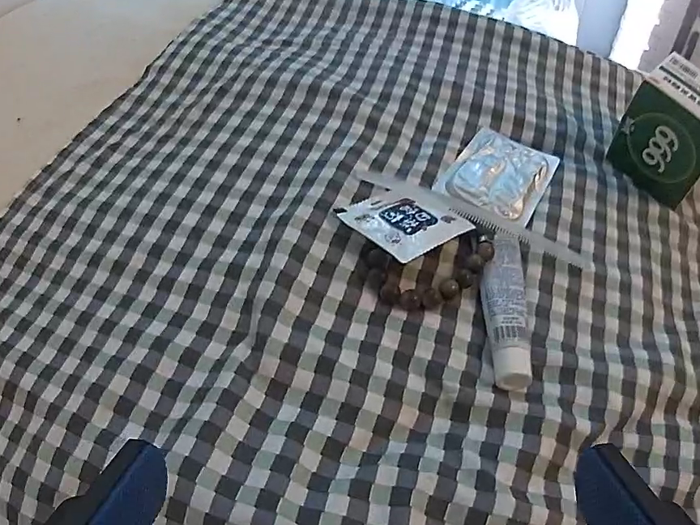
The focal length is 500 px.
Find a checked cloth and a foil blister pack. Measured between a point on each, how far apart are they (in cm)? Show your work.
Checked cloth: at (245, 364), depth ≈ 25.2 cm
Foil blister pack: at (499, 175), depth ≈ 34.3 cm
Difference across the image ≈ 20.0 cm
Depth difference = 34.3 − 25.2 = 9.1 cm
Total distance = √(difference across the image² + depth difference²) = √(20.0² + 9.1²) = 22.0 cm
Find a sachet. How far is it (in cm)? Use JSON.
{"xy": [403, 227], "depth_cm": 29.2}
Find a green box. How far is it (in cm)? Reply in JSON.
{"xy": [672, 146], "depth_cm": 31.3}
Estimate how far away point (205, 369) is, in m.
0.251
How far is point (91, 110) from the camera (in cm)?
36.7
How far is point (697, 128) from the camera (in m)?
0.285
